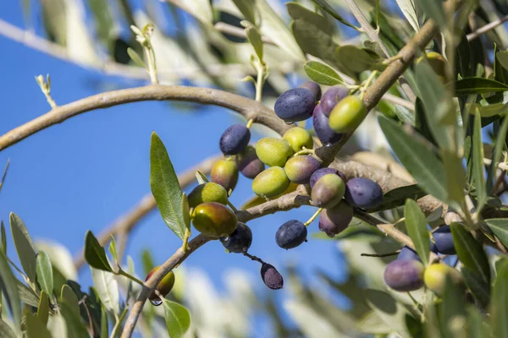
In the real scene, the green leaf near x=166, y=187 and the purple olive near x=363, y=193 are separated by 0.096 m, point to point.
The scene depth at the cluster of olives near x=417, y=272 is 0.421 m.
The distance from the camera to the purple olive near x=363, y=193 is 0.430 m.
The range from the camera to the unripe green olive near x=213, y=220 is 0.422 m.
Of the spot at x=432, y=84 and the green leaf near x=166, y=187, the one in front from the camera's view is the spot at x=432, y=84.
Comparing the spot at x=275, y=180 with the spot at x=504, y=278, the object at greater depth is the spot at x=275, y=180.
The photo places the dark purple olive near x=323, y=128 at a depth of 0.437 m.
